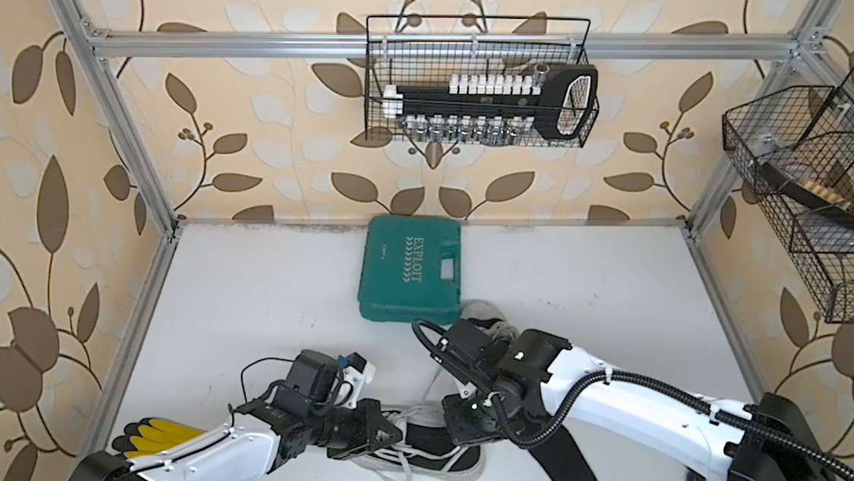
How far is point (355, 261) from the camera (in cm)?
114.8
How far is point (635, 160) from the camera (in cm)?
114.1
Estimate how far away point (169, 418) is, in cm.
93.3
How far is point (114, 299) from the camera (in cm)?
101.8
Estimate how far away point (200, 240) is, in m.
1.217
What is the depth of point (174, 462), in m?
0.507
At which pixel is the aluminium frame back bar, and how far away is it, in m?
(110, 43), 0.929 m
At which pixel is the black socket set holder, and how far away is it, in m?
(559, 101), 0.849 m
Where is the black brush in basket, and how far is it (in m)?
(839, 209), 0.766 m
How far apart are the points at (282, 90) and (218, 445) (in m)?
0.686
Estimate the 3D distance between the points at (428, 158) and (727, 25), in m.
0.560
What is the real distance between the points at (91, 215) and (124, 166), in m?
0.166
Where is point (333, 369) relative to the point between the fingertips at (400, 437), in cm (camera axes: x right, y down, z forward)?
-8.8, -12.5, -12.3
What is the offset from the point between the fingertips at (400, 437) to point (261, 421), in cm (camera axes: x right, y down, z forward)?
-16.1, -7.9, -20.8
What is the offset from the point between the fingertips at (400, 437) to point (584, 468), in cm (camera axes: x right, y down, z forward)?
29.0, 5.6, 2.6
